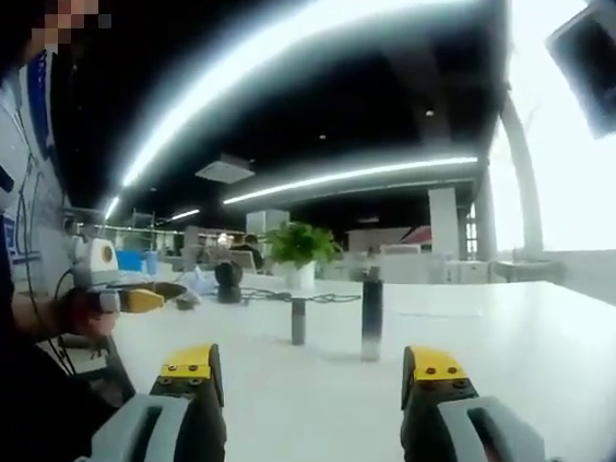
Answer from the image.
**the camera and point column 247, row 225 more than 12 metres apart? True or false?**
False.

**Please compute the straight-line distance between point column 208, row 224 and point column 247, row 225. Report lengths in meters. Digits only.**
1.00

**How far is point column 292, row 394 from me, looking through this camera, in meters? Digits only.**
0.21

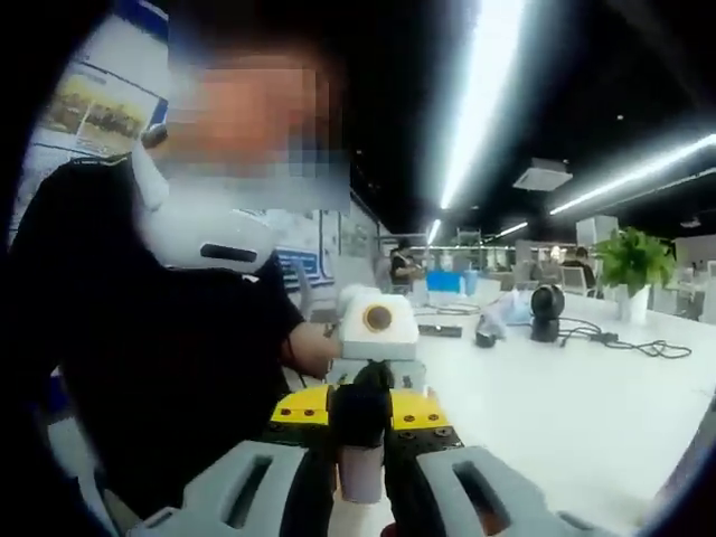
**the camera and point column 373, row 225 more than 2.5 metres apart? True or false?**
True.

**Please compute the straight-line distance between point column 483, row 134 and point column 474, row 407. Report lengths in meters. Digits only.**
3.27

**How far is point column 483, row 134 from me, looking through this camera, in meters? Digits only.**
2.43

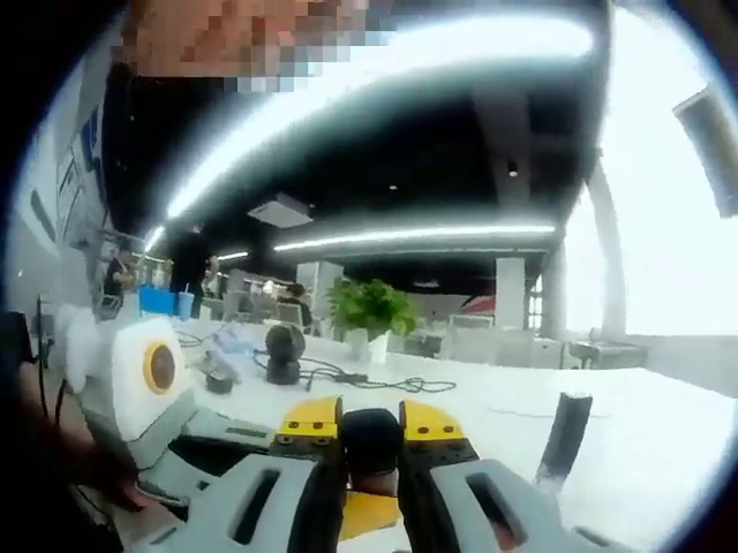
**the camera and point column 268, row 154 more than 1.4 metres apart? True or false?**
True.

**Please compute the straight-line distance between point column 316, row 134 and point column 268, row 154. Report lengths in meters. Digits only.**
0.74

**How far is point column 258, row 452 from me, looking through this camera, in meters? Digits only.**
0.11

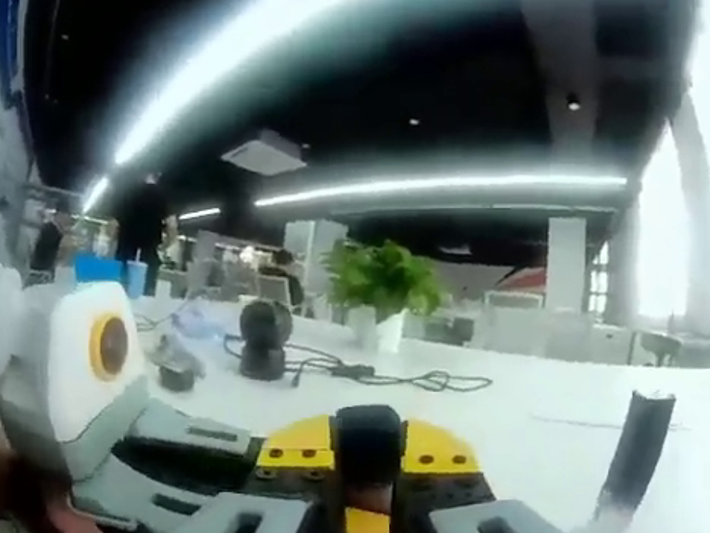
**the camera and point column 222, row 457 more than 0.057 metres apart? True or false?**
True.

**Please compute the straight-line distance between point column 493, row 3 and point column 341, row 182. Report lengths in meters. Digits only.**
3.18

**How far is point column 481, row 143 from me, looking through this camera, in meters? Digits only.**
3.05

